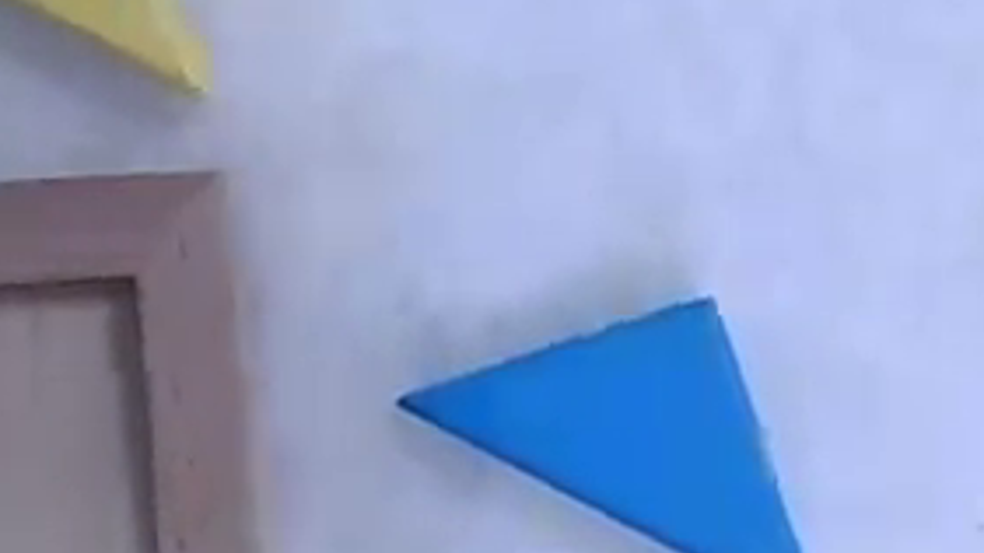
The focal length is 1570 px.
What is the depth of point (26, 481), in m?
0.168
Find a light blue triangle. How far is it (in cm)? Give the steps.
Pixel: (639, 446)
Endpoints: (603, 517), (714, 303)
Size in pixels = √((714 - 603)² + (517 - 303)²) = 241 px
Physical size ≈ 2.5 cm
Distance from the camera = focal length × physical size / size in pixels = 1570 × 2.5 / 241 = 16.3 cm
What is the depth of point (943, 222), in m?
0.167
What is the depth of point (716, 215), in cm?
16.7
